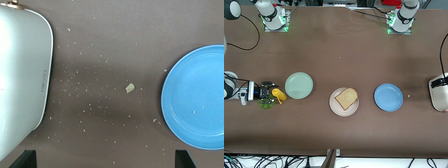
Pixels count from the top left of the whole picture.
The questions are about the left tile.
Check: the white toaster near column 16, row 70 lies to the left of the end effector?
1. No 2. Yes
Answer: 2
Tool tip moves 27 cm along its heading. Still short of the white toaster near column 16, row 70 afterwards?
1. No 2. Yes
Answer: 1
